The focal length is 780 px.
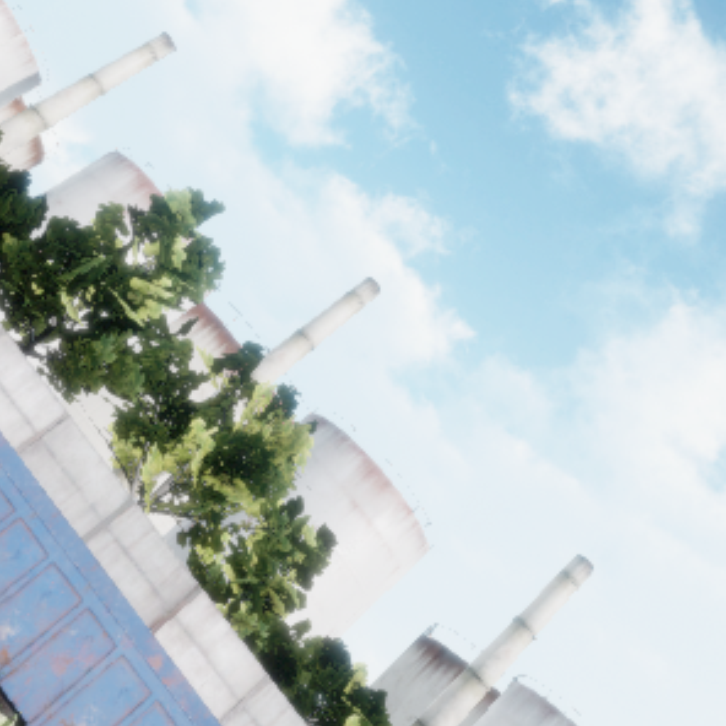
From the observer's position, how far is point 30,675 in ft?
44.6

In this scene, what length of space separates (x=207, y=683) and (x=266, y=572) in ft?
24.5

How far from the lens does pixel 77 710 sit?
13.7 metres

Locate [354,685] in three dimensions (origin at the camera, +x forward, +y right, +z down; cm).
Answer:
(2647, -46, 1013)

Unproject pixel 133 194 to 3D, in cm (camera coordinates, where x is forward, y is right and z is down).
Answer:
(5204, -1602, -1174)

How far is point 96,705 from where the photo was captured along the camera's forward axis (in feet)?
45.4

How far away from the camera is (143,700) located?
14.1m

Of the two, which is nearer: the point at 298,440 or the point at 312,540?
the point at 298,440

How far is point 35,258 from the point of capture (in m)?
21.7

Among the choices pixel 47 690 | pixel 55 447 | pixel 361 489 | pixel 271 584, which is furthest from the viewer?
pixel 361 489

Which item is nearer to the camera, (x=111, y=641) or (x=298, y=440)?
(x=111, y=641)

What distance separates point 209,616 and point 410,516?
1346 inches

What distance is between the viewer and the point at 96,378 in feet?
79.8

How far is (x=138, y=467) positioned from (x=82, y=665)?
39.1ft

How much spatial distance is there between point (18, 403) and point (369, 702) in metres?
14.4

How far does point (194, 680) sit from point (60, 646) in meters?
7.85

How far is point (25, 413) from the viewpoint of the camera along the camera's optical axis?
20634 mm

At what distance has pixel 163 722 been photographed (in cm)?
1410

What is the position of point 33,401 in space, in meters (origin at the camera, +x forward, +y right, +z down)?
(20.73, -8.97, 0.93)

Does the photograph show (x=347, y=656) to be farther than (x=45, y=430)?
Yes

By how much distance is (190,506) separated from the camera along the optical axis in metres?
23.6

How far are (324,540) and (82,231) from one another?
573 inches

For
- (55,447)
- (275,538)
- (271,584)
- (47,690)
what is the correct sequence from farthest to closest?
(271,584), (275,538), (55,447), (47,690)
